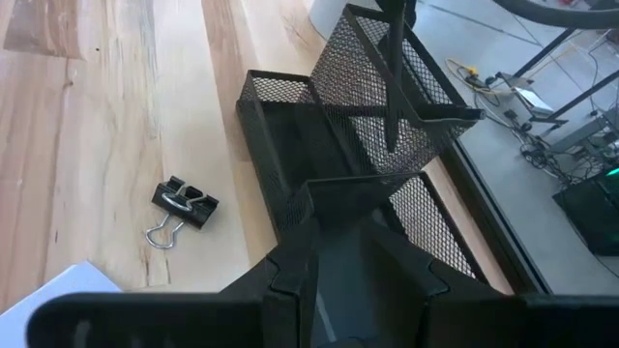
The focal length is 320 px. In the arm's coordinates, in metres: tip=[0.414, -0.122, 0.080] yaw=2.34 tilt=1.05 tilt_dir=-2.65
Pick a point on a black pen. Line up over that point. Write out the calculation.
Black pen: at (393, 78)
Spot straight below the gripper: (256, 296)
Gap right in the image ≈ 0.037 m
Gap up in the image ≈ 0.097 m
Image right, in the arm's axes = (cos(yaw), sin(yaw)) = (cos(2.34), sin(2.34)) = (-0.696, 0.718)
Image up, in the arm's axes = (-sin(yaw), cos(yaw)) = (-0.718, -0.696)
Move = gap right * image right + gap up * image up = 0.037 * (-0.696, 0.718) + 0.097 * (-0.718, -0.696) = (-0.095, -0.041) m
New position = tip + move = (0.414, -0.122) + (-0.095, -0.041) = (0.319, -0.163) m
Distance to move = sqrt((-0.095)^2 + (-0.041)^2) = 0.103 m
Lined up before the move (within 0.02 m)? 0.103 >= 0.02, so no
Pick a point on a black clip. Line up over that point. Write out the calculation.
Black clip: at (184, 205)
Spot straight below the gripper: (256, 296)
Gap right in the image ≈ -0.051 m
Gap up in the image ≈ 0.041 m
Image right, in the arm's axes = (cos(yaw), sin(yaw)) = (cos(2.34), sin(2.34)) = (-0.696, 0.718)
Image up, in the arm's axes = (-sin(yaw), cos(yaw)) = (-0.718, -0.696)
Move = gap right * image right + gap up * image up = -0.051 * (-0.696, 0.718) + 0.041 * (-0.718, -0.696) = (0.006, -0.065) m
New position = tip + move = (0.414, -0.122) + (0.006, -0.065) = (0.420, -0.187) m
Distance to move = sqrt(0.006^2 + (-0.065)^2) = 0.065 m
Lined up before the move (within 0.02 m)? 0.065 >= 0.02, so no
